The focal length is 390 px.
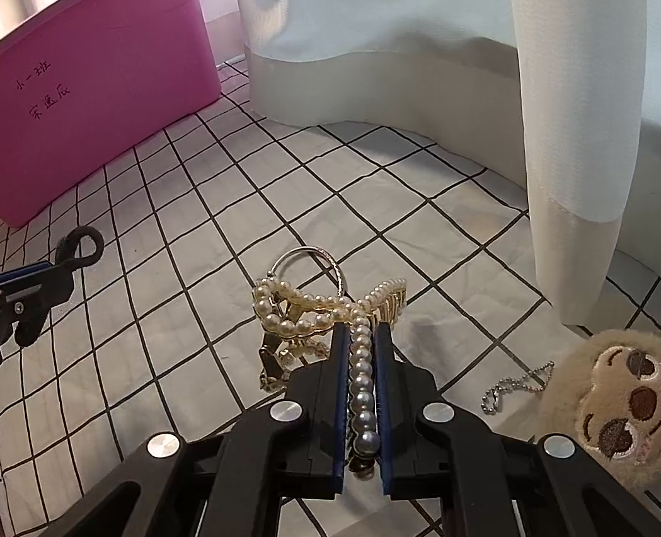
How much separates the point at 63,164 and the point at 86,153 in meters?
0.029

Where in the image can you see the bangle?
(309, 258)

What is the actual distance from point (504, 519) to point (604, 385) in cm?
10.0

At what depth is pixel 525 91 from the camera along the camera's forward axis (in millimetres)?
132

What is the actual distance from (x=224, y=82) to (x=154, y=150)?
13.9 cm

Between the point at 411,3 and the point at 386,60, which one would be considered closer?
the point at 411,3

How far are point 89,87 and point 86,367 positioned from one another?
257mm

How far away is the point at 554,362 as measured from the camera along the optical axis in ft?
0.528

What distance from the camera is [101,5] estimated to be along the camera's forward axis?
0.788 feet

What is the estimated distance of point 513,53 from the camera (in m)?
0.186

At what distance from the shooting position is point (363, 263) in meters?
0.221

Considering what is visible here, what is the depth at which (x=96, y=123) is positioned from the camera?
1.053ft

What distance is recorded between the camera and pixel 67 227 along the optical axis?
31.0 centimetres

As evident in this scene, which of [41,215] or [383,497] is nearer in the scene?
[383,497]

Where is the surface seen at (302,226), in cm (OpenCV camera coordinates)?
(-1.8, -2.7, 24.7)

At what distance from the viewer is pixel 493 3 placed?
0.177 m

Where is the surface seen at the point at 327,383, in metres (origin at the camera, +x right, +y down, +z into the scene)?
(-0.001, 0.027, 0.090)

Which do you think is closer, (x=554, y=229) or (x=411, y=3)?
(x=554, y=229)

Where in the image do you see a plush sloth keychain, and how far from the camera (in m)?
[615,403], 0.108 m
